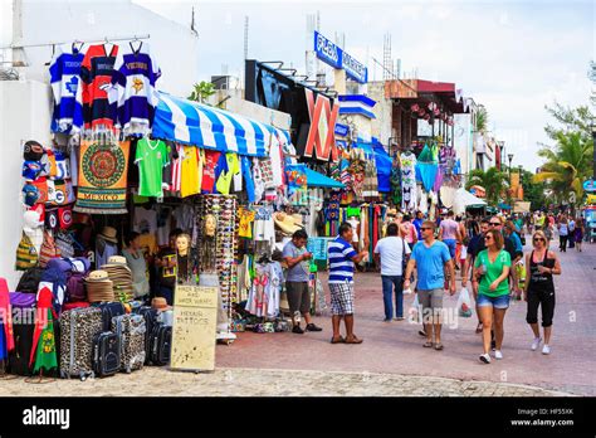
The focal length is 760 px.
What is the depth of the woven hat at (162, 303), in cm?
1056.2
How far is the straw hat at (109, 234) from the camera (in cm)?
1124.2
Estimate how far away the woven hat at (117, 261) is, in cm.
1021.1
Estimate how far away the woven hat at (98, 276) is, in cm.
943.8
